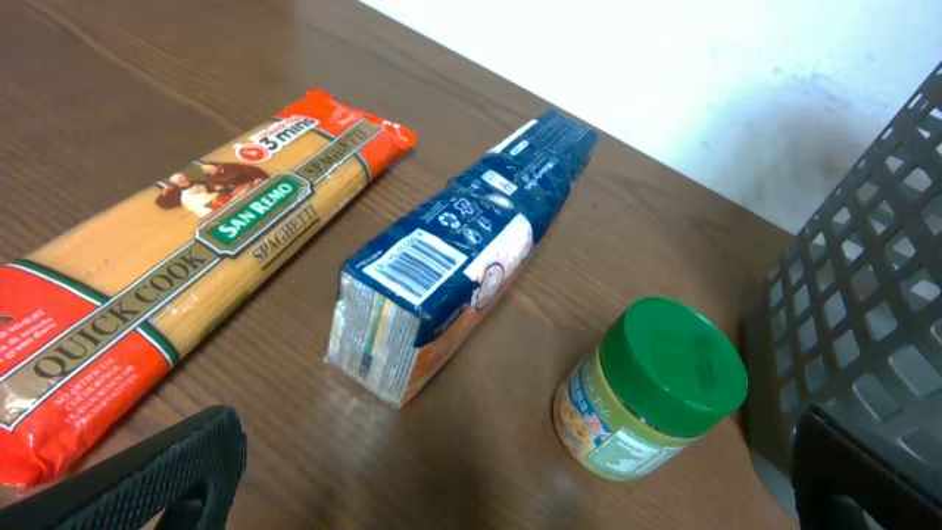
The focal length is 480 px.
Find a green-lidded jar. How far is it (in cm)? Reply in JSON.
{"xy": [657, 390], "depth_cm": 21.1}
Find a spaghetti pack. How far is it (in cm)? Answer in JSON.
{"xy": [193, 252], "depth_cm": 24.0}
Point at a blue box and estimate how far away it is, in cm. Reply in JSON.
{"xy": [458, 252], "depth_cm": 23.9}
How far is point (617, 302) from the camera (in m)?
0.370
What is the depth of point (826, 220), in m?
0.321
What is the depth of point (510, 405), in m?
0.275
